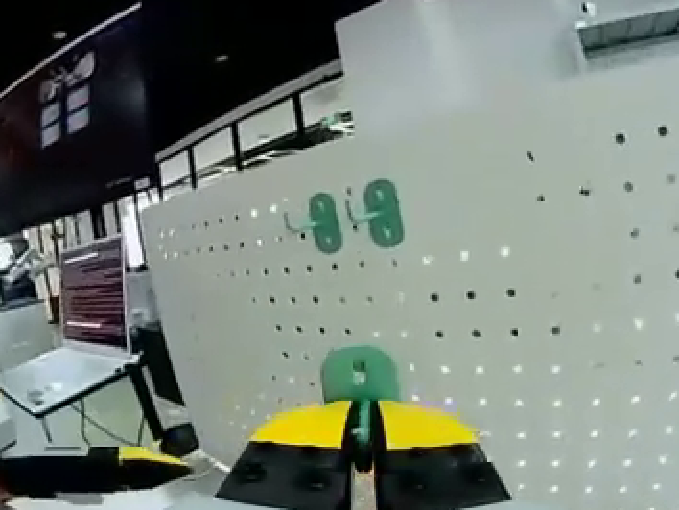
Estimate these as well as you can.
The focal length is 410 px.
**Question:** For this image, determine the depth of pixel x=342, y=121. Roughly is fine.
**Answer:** Around 3678 mm.

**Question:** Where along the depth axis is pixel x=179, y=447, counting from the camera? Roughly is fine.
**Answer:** Around 553 mm.

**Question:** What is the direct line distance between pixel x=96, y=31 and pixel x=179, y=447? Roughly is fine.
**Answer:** Around 762 mm.

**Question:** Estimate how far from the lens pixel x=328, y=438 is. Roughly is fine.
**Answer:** Around 87 mm.

